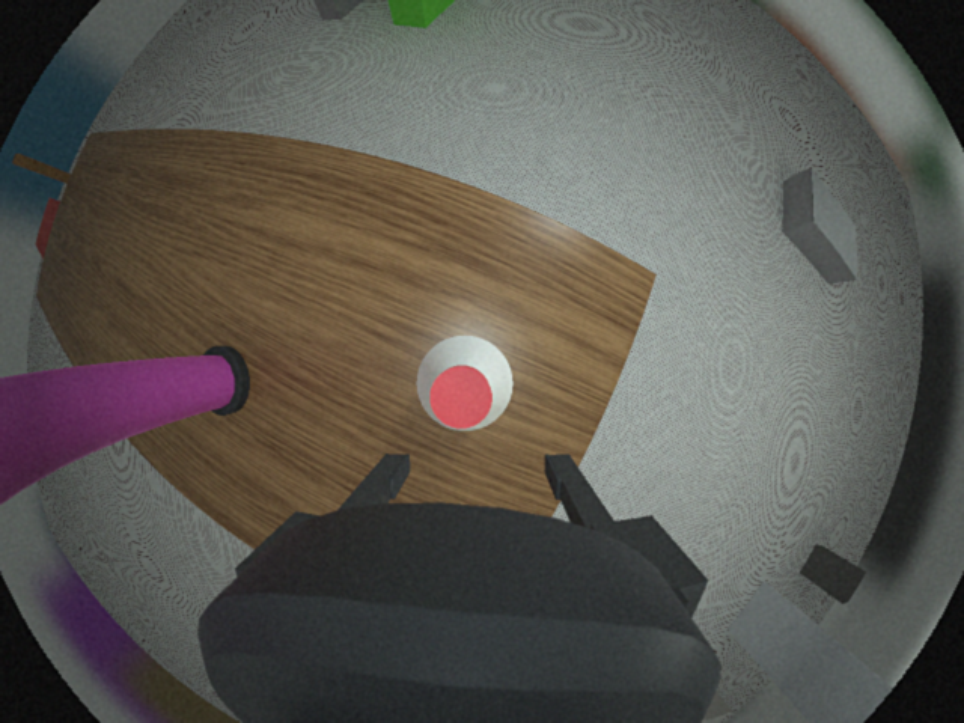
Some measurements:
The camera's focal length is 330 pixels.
Please say whether point 399,184 lies to the right of the robot's hand. (yes/no) no
Which way in the onboard image, up or down, gets the tool pointing at the bottle at 464,384? up
Is point 268,308 positioned to the left or right of the gripper in this frame? left
How far forward along the gripper's pointing direction does the bottle at 464,384 sit relative to the gripper's fingertips? No need to be exact. Spell it out. one centimetre
Camera-to-point 576,372 range? No need to be exact. Spell it out. thirty-five centimetres
